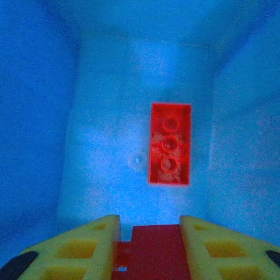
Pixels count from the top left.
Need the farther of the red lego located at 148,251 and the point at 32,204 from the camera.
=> The point at 32,204
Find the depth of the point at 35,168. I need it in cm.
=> 14.7 cm
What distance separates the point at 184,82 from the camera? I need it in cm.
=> 20.2 cm
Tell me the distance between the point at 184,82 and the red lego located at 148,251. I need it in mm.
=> 158 mm
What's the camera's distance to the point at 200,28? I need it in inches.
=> 7.2 in
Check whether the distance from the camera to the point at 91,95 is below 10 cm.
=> No
